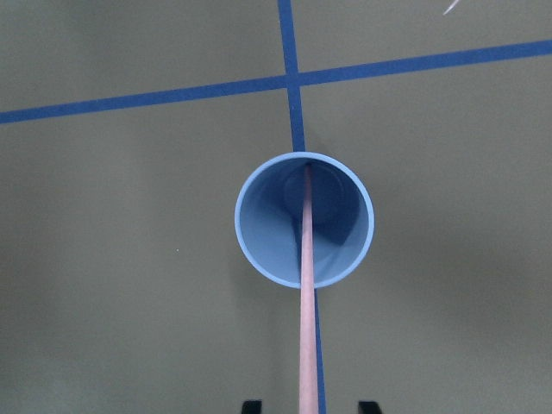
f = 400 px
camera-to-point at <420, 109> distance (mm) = 303
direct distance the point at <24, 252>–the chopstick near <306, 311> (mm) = 330
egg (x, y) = No egg in this image.
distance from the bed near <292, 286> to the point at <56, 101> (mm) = Not in view.
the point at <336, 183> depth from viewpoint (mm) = 322
